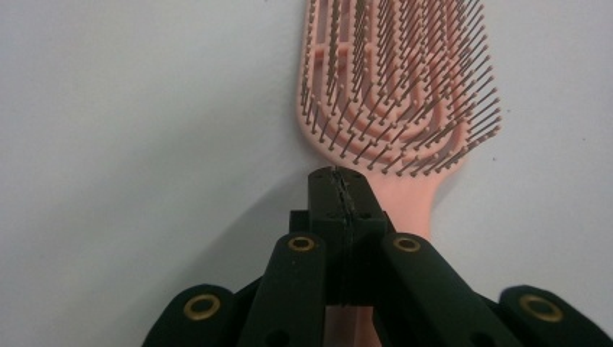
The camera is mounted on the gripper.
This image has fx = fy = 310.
A string stretched from the surface at column 554, row 195 to the surface at column 142, row 256 would measure 0.167 m.
The range from the camera to the surface at column 508, row 35 is 0.156 m.
The photo places the surface at column 550, row 129 at a depth of 0.141 m.
